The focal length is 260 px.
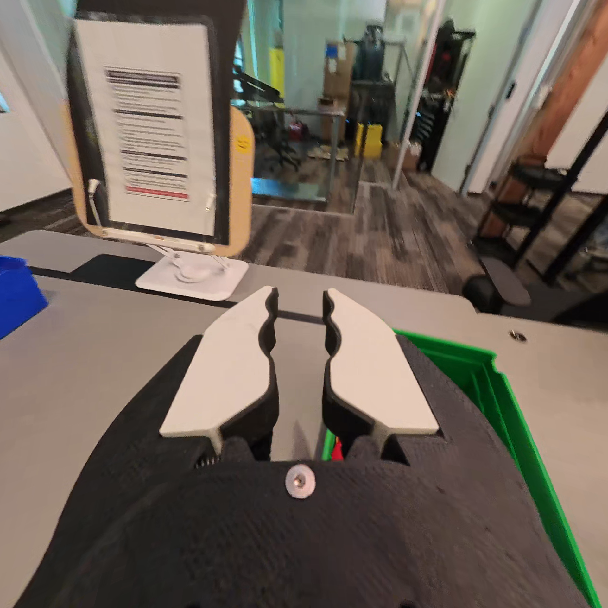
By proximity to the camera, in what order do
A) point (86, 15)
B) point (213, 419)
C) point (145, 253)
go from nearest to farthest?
1. point (213, 419)
2. point (86, 15)
3. point (145, 253)

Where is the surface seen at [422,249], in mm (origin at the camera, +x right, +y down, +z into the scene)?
(1069, -491, 2294)

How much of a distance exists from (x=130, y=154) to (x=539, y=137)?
2.866 metres

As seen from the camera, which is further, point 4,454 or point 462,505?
point 4,454

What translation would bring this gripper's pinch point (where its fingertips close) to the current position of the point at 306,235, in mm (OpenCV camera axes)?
(21, -637, 2251)

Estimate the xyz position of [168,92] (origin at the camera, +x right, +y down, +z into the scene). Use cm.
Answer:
(-20.6, -32.1, 38.8)

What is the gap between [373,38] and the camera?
14.404 ft

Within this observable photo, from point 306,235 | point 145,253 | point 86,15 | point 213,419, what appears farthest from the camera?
point 306,235

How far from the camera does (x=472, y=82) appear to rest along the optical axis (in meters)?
3.315

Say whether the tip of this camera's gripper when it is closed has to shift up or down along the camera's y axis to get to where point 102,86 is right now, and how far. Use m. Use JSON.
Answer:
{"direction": "up", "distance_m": 0.333}

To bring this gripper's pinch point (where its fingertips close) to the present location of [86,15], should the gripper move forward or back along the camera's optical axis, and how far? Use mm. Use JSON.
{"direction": "forward", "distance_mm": 221}

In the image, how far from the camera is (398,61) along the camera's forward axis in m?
4.367

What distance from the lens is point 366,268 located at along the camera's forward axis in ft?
6.617

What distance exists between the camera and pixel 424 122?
168.09 inches

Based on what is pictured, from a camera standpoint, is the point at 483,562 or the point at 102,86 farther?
the point at 102,86

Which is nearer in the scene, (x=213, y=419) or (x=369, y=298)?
(x=213, y=419)

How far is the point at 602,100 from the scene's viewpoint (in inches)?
123.65

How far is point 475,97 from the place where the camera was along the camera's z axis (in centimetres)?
326.7

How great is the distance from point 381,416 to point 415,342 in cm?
35.0

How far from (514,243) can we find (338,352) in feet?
10.521

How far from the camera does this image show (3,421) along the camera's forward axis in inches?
13.70

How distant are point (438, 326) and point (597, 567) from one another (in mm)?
361

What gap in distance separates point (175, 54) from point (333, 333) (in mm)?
498

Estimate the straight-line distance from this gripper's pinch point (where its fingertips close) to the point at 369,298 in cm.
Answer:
48.0

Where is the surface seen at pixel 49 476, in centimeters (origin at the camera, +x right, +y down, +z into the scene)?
(-30.5, 20.7, 30.6)

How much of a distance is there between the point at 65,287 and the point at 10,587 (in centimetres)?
51.0

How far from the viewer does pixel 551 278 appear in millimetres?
1936
